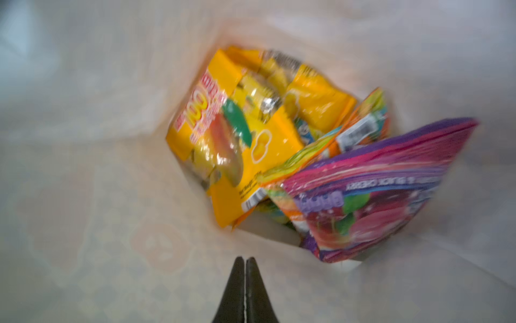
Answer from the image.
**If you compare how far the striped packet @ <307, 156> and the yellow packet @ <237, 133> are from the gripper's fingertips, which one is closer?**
The striped packet.

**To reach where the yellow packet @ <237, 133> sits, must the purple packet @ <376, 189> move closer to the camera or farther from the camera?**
Farther.

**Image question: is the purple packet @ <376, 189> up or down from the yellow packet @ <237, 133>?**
Down.

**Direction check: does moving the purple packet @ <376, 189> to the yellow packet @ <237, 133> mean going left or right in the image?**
Left.

